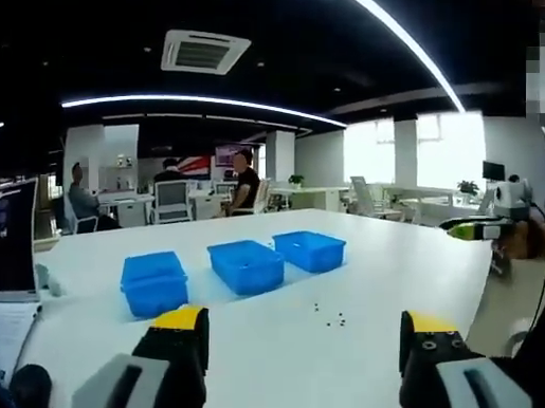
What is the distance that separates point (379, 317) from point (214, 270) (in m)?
0.364

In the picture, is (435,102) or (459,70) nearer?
(459,70)

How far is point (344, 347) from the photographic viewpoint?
0.228 metres

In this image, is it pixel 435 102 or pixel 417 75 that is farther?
pixel 435 102

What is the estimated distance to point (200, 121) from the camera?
4929 millimetres

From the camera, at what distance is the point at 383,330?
9.73 inches

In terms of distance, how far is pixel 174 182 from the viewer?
2.504 metres

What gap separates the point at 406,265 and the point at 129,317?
597mm

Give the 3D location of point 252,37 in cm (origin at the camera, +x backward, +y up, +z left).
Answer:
(-199.1, 186.3, 28.6)

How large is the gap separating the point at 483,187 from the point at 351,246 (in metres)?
4.284

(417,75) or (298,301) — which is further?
(417,75)

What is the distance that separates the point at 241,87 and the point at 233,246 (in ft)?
11.500

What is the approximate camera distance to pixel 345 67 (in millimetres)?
2618

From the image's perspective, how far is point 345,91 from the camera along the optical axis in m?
3.459

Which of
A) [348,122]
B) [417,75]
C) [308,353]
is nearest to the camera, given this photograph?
[308,353]

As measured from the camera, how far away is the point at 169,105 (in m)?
3.926

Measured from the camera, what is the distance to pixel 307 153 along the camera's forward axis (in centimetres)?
534.7

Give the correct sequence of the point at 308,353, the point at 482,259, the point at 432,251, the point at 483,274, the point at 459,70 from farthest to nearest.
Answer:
1. the point at 459,70
2. the point at 432,251
3. the point at 482,259
4. the point at 483,274
5. the point at 308,353

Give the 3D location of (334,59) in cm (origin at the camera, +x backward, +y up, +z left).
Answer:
(-245.9, 195.2, -77.4)

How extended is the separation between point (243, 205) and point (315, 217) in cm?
139.4

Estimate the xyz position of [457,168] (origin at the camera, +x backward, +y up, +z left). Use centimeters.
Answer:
(-326.9, 75.2, -363.0)

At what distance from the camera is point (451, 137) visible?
332.9 cm

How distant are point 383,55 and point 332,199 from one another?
9.747 ft
